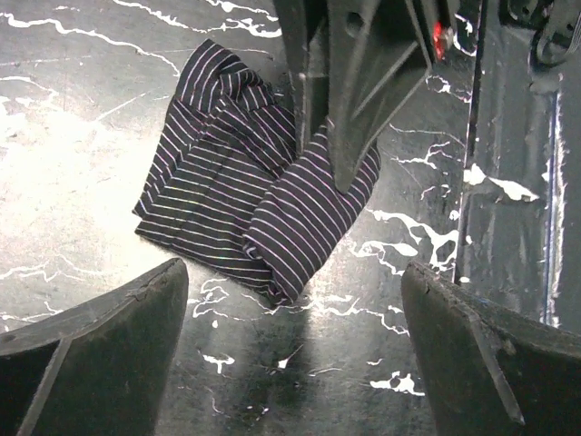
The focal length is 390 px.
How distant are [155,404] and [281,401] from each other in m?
0.109

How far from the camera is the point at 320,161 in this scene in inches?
7.58

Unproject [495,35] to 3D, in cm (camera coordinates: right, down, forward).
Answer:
(15.4, -13.7, 29.0)

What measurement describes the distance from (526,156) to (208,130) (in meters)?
0.223

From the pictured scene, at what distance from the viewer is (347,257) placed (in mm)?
233

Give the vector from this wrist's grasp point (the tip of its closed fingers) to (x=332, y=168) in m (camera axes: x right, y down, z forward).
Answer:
(0.020, -0.043, 0.043)

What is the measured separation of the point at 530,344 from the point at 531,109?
274mm

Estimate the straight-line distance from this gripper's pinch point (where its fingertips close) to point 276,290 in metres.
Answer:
0.070

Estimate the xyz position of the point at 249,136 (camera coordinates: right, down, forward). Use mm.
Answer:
(-22, -44, 213)

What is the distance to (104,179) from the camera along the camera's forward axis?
0.215m

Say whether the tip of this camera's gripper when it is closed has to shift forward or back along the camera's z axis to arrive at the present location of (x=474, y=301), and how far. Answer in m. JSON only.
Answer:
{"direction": "back", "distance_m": 0.050}

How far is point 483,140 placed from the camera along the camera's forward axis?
270mm

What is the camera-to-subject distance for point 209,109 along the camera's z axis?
0.213m

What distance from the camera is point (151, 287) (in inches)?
4.42

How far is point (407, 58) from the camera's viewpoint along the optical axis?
0.196 metres

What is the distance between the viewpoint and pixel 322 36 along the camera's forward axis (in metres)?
0.179

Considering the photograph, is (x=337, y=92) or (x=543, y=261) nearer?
(x=337, y=92)

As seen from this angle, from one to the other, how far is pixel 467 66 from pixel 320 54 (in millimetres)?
153

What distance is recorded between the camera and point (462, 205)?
0.257 m

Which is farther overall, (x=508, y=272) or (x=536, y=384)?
(x=508, y=272)

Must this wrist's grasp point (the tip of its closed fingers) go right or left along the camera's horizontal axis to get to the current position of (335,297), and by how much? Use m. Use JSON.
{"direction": "right", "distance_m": 0.025}

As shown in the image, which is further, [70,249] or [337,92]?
[70,249]

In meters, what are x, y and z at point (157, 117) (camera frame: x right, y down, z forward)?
(-0.076, -0.058, 0.228)

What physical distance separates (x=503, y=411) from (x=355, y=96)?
143 millimetres

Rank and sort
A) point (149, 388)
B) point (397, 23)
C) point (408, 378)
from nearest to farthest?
point (149, 388)
point (397, 23)
point (408, 378)

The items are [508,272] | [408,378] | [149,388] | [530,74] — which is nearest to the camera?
[149,388]

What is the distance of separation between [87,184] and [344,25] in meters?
0.154
